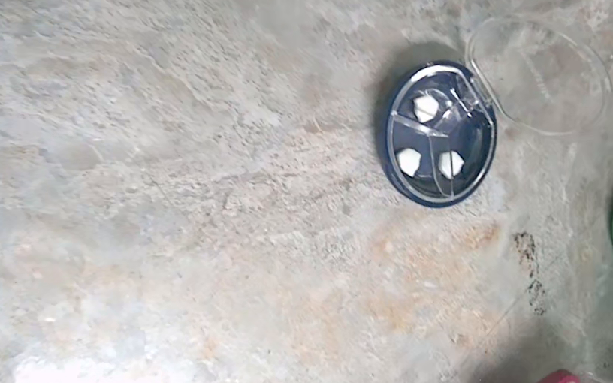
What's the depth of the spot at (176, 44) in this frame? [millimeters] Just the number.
230
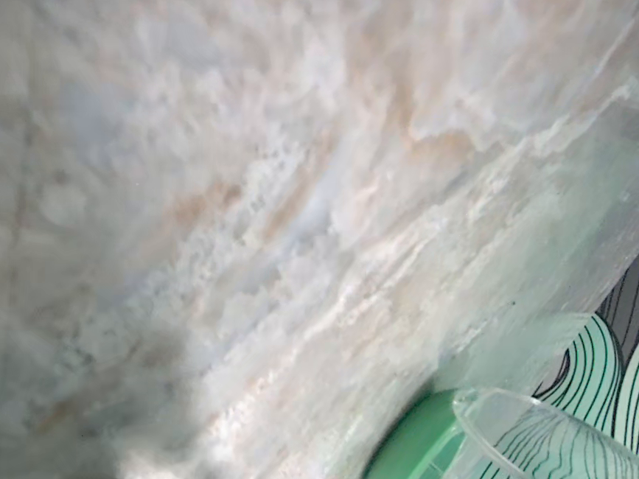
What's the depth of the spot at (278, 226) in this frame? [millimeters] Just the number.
87
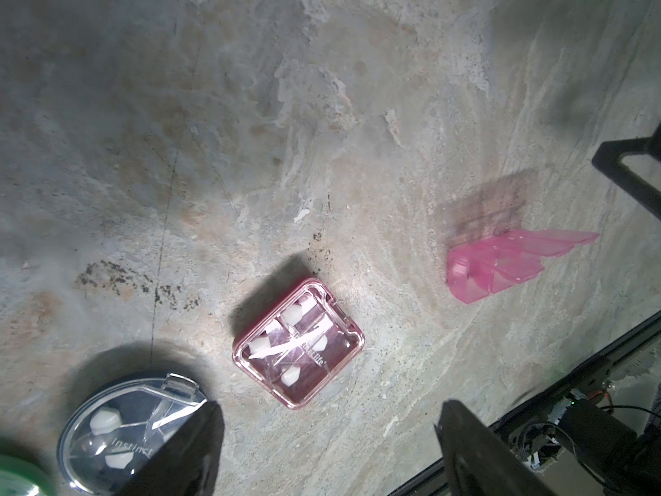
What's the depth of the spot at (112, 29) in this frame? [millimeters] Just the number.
123
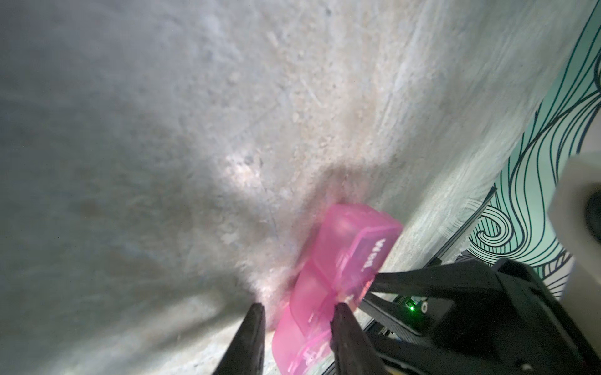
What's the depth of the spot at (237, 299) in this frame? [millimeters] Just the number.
91
